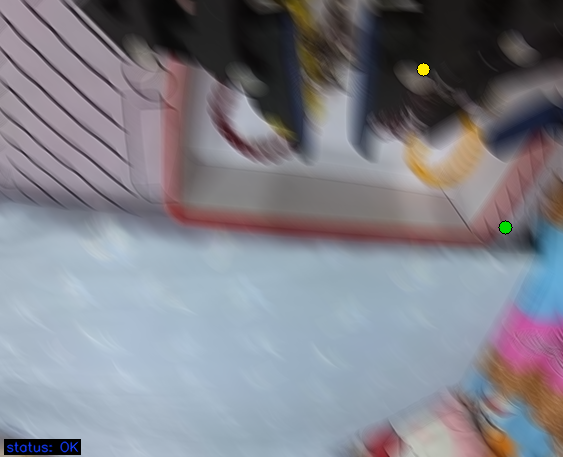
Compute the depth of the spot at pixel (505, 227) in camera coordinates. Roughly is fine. 13in
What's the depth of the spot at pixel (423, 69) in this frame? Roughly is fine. 3in
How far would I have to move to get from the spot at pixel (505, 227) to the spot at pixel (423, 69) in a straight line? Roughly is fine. 13in
